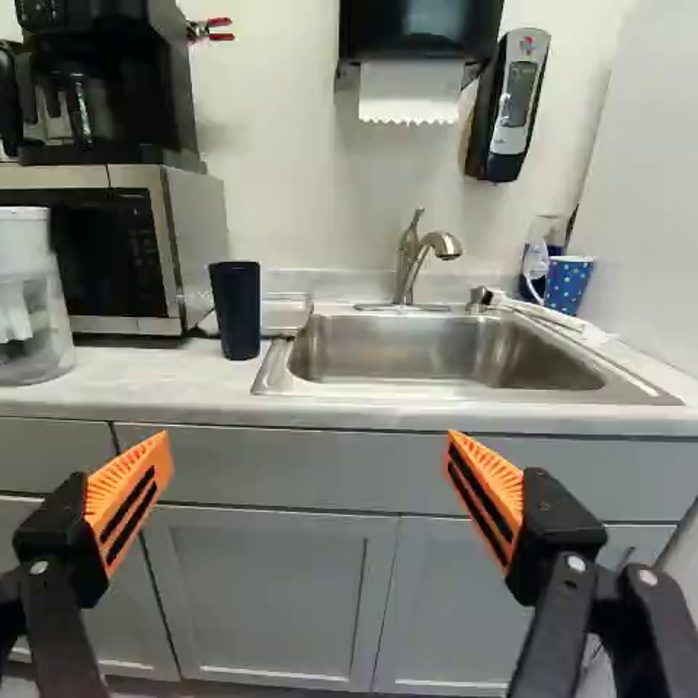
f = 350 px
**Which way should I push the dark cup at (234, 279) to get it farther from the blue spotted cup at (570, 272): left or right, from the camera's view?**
Left.

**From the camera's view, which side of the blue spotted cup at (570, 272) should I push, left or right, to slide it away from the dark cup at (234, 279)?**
Left.

